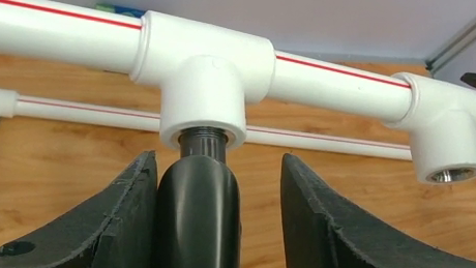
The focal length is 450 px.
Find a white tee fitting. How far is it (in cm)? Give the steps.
Position in the image: (448, 120)
Edges: (432, 183), (447, 83)
Span in the image = sqrt((447 - 432)**2 + (183 - 83)**2) = 101 px
Physical span ~ 5.7 cm
Distance = focal length * physical span / span in the image = 450 * 5.7 / 101 = 25.4 cm
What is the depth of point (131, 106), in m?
0.637
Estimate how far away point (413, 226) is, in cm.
72.4
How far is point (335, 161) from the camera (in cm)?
73.1
